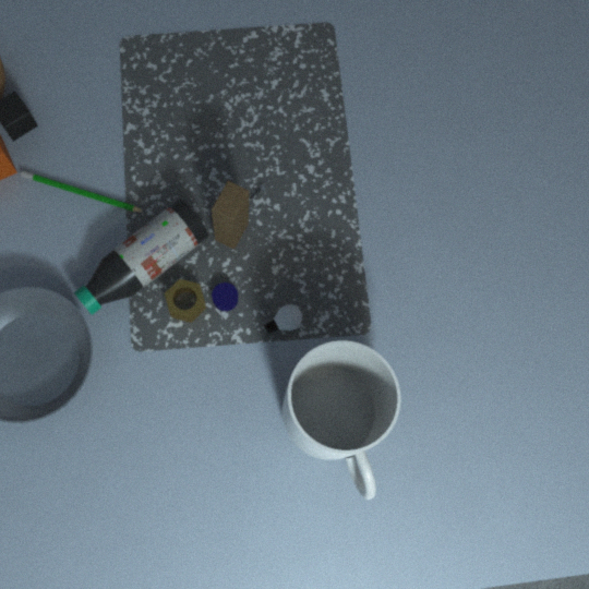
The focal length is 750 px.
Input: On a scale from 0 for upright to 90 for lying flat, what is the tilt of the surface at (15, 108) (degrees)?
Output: 90 deg
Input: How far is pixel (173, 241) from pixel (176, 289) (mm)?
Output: 51 millimetres
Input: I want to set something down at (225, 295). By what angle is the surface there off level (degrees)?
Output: 0 deg
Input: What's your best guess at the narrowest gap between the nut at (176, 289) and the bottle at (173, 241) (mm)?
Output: 17 millimetres
